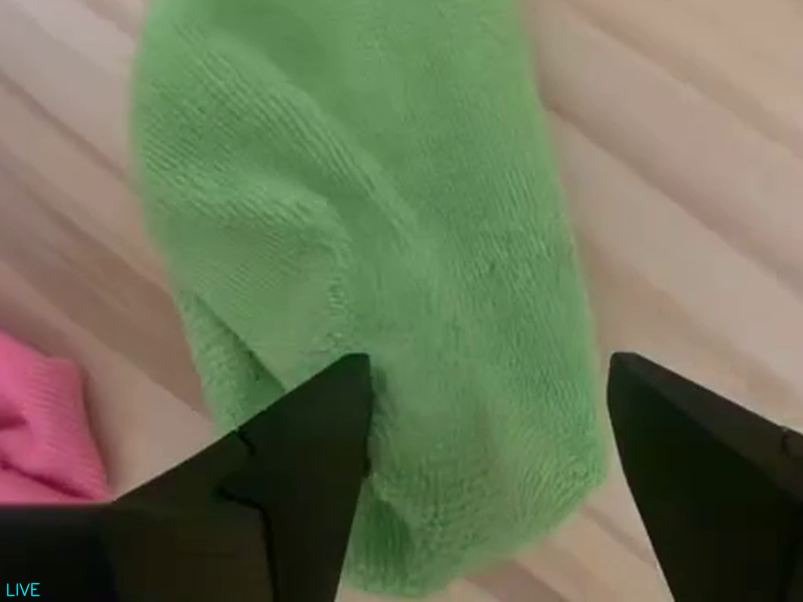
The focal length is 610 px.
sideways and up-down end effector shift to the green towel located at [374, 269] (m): left by 0.026; up by 0.007
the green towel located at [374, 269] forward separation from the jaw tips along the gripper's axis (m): 0.036
